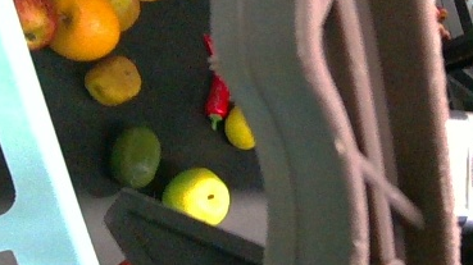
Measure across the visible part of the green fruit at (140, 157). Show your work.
Actual size ≈ 5.3 cm
Edges: (110, 157), (159, 157)
Size in the image = 159 − 110 = 49 px
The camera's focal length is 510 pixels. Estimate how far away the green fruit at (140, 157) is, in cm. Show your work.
Distance from the camera = focal length × actual size / size in the image = 510 × 5.3 / 49 = 55.2 cm
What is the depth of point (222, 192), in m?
0.646
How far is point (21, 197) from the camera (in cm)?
20.2
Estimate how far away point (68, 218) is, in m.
0.208
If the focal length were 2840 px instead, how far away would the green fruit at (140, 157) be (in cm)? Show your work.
Distance from the camera = focal length × actual size / size in the image = 2840 × 5.3 / 49 = 307.2 cm
